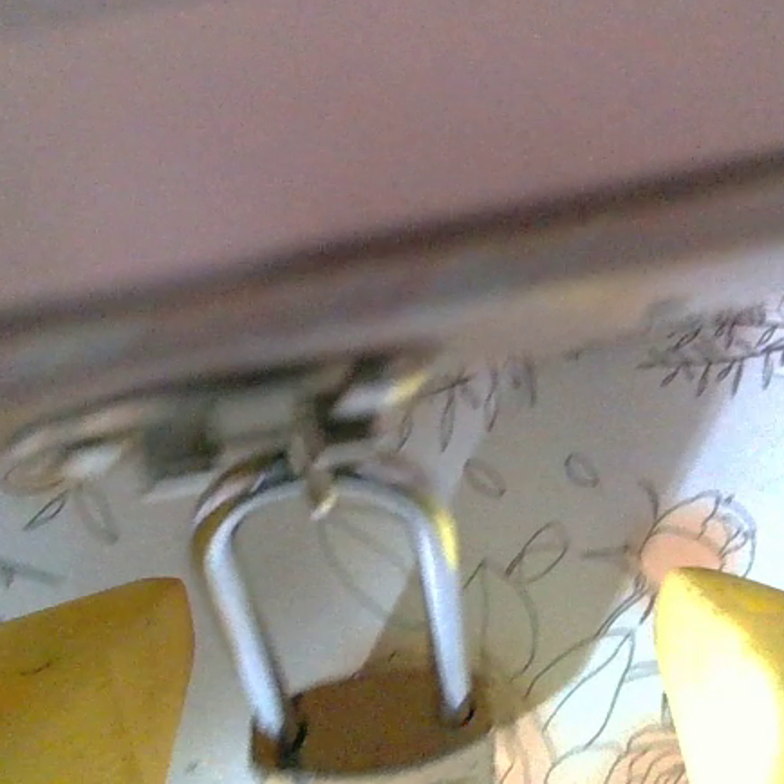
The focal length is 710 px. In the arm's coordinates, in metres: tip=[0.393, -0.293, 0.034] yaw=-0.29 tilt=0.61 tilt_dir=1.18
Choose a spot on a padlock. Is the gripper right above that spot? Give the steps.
Padlock: at (398, 721)
Spot straight below the gripper: (417, 589)
Offset right in the picture ≈ -0.002 m
Offset up in the picture ≈ -0.020 m
Picture right, in the arm's axes = (cos(yaw), sin(yaw)) = (cos(-0.29), sin(-0.29)) = (0.958, -0.286)
Picture up, in the arm's axes = (-sin(yaw), cos(yaw)) = (0.286, 0.958)
Move = offset right × picture right + offset up × picture up = -0.002 × (0.958, -0.286) + (-0.020) × (0.286, 0.958) = (-0.008, -0.019) m
New position = tip + move = (0.393, -0.293) + (-0.008, -0.019) = (0.385, -0.312) m
Distance to move = √((-0.008)² + (-0.019)²) = 0.021 m
Lined up (within 0.02 m)? 0.021 ≥ 0.02, so no
